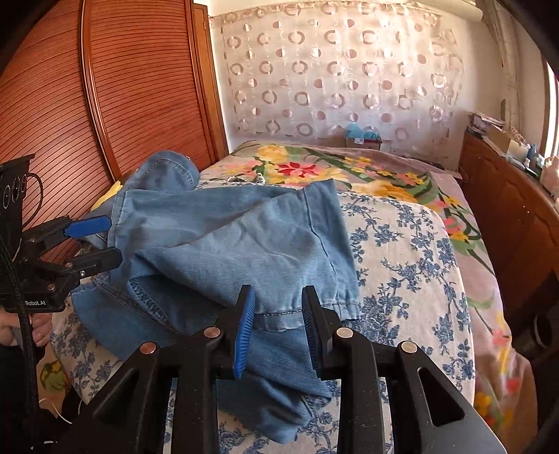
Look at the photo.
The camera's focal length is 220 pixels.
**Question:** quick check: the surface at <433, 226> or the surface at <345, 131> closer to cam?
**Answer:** surface at <433, 226>

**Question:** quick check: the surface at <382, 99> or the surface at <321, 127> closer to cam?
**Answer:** surface at <382, 99>

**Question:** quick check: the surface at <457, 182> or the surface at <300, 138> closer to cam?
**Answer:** surface at <457, 182>

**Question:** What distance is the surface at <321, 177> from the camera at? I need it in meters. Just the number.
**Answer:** 1.01

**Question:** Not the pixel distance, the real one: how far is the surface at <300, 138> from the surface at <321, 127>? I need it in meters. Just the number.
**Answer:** 0.24

